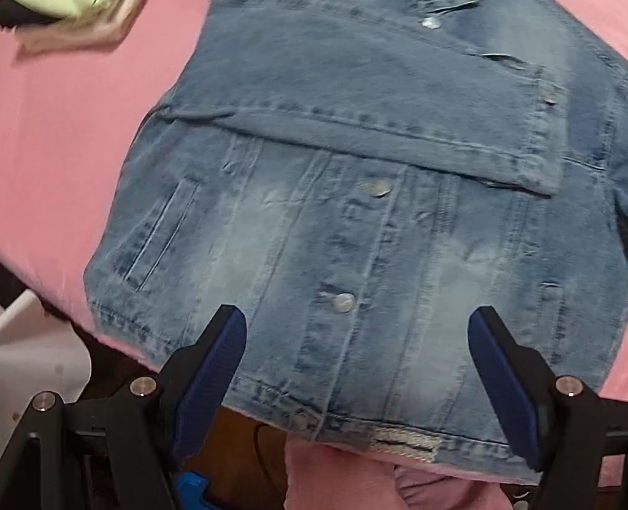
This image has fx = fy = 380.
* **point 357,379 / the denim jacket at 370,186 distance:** 19.6 cm.
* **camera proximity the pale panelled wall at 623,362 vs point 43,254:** Not in this picture.
